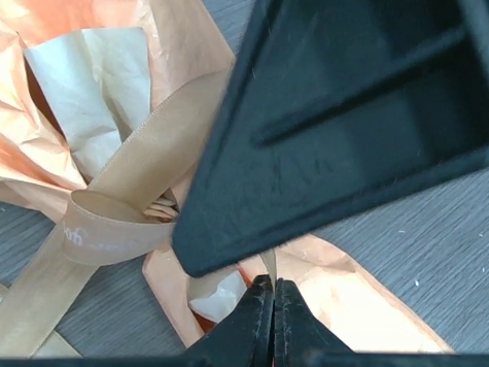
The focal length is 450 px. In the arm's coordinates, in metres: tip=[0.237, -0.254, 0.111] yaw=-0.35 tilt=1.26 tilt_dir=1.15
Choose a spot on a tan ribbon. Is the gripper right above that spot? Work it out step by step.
Tan ribbon: pixel (153, 160)
Where the gripper would land: (270, 289)
Error right in the image ≈ -0.044 m
Error up in the image ≈ 0.053 m
Image right, in the arm's axes = (cos(yaw), sin(yaw)) = (cos(-0.35), sin(-0.35)) = (0.939, -0.343)
Image up, in the arm's axes = (-sin(yaw), cos(yaw)) = (0.343, 0.939)
Move = error right * image right + error up * image up = -0.044 * (0.939, -0.343) + 0.053 * (0.343, 0.939) = (-0.023, 0.065) m
New position = tip + move = (0.237, -0.254) + (-0.023, 0.065) = (0.214, -0.189) m
Length of the move = sqrt((-0.023)^2 + 0.065^2) = 0.069 m
Lined up (within 0.02 m)? 0.069 >= 0.02, so no
